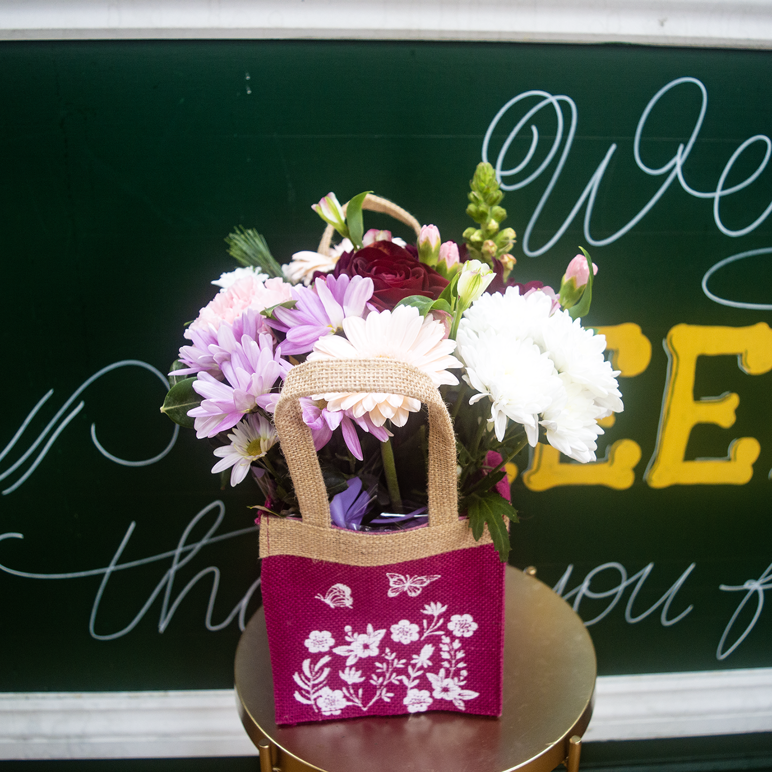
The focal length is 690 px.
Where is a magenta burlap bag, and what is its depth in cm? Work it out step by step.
Position in the image: (377, 579)
Opposite edges: (337, 363), (402, 712)
Apparent span = sqrt((402 - 337)^2 + (712 - 363)^2) = 355 px
Actual span ≈ 24.8 cm
Distance = focal length * actual span / apparent span = 690 * 24.8 / 355 = 48.2 cm
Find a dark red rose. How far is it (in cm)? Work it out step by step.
Position in the image: (391, 273)
Opposite edges: (338, 260), (444, 288)
Apparent span = sqrt((444 - 338)^2 + (288 - 260)^2) = 110 px
Actual span ≈ 7.2 cm
Distance = focal length * actual span / apparent span = 690 * 7.2 / 110 = 45.2 cm
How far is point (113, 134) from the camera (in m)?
0.693
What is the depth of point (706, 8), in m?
0.683
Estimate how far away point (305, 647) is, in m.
0.492
